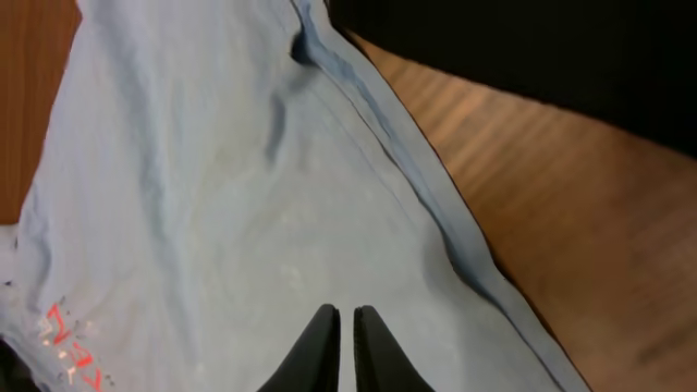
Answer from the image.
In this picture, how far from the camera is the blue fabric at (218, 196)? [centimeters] 20.2 cm or so.
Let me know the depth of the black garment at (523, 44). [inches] That's 4.2 in.
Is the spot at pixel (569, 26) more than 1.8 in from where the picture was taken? yes
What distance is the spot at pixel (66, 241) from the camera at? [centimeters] Approximately 33.1 cm.
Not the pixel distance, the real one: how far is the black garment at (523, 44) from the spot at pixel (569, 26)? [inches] roughly 0.5 in
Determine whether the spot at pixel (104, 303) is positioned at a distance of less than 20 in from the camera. yes
